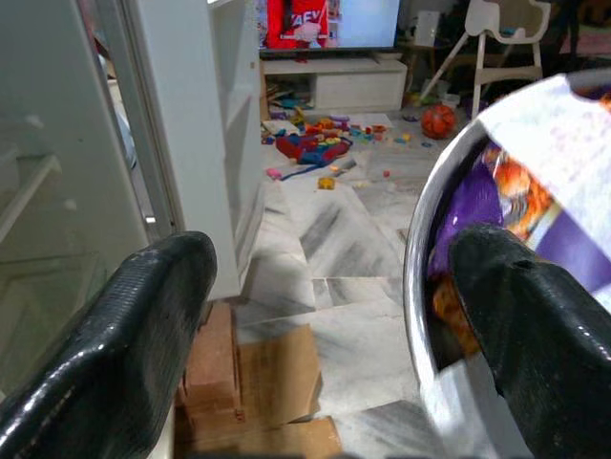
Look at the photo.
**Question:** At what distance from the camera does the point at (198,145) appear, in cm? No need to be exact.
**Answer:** Roughly 59 centimetres.

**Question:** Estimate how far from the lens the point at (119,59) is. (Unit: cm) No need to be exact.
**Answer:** Looks like 48 centimetres.

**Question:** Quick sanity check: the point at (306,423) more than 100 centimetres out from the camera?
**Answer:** no

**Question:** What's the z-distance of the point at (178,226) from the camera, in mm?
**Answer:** I'd estimate 661 millimetres.

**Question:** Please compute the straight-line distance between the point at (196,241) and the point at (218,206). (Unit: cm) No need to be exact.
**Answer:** 59 centimetres or so.

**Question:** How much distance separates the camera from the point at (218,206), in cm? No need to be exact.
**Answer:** 66 centimetres, roughly.

